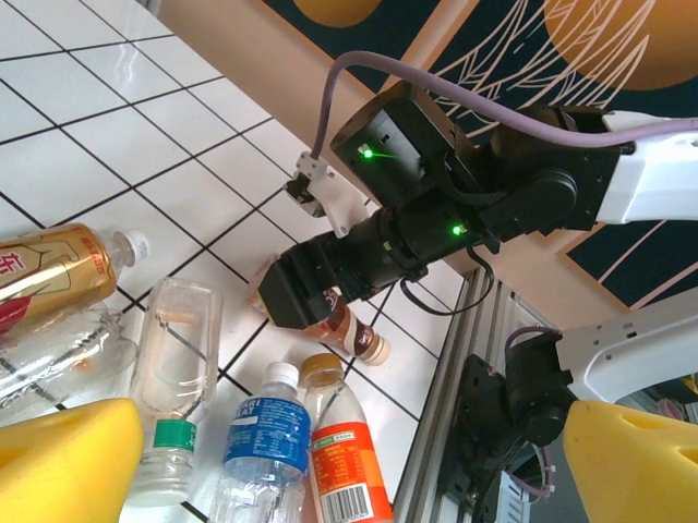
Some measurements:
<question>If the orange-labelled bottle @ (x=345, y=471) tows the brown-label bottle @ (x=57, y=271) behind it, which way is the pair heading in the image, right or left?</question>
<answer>Right</answer>
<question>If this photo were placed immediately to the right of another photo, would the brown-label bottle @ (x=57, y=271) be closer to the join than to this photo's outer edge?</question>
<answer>Yes</answer>
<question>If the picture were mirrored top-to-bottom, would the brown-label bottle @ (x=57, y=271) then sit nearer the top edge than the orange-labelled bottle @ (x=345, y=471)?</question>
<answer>No</answer>
